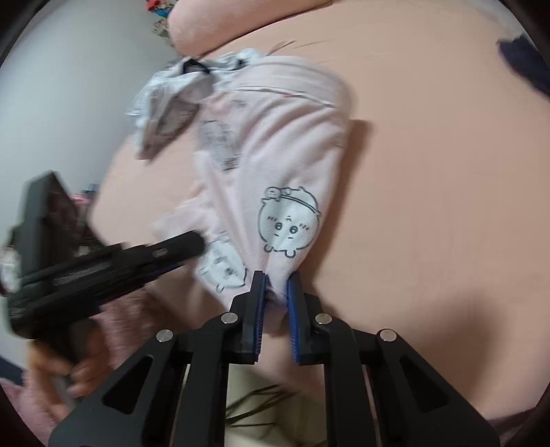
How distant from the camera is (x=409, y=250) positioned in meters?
0.100

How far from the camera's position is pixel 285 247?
11.6 centimetres

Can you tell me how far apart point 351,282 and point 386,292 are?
0.068ft

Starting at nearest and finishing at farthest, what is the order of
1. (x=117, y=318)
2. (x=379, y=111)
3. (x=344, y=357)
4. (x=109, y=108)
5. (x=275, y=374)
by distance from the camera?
(x=344, y=357), (x=275, y=374), (x=379, y=111), (x=117, y=318), (x=109, y=108)

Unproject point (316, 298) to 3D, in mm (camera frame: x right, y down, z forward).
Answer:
(20, 34, 92)

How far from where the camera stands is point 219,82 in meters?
0.324

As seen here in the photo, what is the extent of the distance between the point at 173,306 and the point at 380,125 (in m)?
0.242

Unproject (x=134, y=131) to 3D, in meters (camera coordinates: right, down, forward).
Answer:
(-0.313, -0.212, 0.368)

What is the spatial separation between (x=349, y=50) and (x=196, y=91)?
0.279 m

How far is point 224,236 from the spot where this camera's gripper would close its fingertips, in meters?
0.050

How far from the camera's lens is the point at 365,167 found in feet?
0.439

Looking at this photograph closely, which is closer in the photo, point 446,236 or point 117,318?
point 446,236

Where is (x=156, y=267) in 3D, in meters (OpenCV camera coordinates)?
(-0.075, 0.027, 0.120)

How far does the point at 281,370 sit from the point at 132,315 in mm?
230

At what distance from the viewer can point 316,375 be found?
9.8 centimetres

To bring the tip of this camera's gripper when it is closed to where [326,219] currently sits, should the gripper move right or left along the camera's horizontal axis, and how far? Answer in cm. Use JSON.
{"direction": "right", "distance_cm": 3.3}

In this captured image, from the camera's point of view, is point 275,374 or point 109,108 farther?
point 109,108

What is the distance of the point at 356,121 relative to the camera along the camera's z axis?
155 mm

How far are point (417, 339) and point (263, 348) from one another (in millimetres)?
93

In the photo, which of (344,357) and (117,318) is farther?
(117,318)

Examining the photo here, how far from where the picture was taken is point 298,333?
7.2 centimetres

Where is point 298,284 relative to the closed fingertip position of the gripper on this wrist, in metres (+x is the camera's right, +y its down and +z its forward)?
(0.012, -0.007, -0.026)

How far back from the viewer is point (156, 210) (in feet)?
0.885

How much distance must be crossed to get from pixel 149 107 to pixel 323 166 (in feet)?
1.222

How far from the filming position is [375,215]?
118 mm

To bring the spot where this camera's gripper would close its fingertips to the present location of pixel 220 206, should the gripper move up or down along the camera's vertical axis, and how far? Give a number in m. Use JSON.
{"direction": "up", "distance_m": 0.049}

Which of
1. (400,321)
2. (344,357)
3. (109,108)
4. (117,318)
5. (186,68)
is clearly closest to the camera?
(344,357)
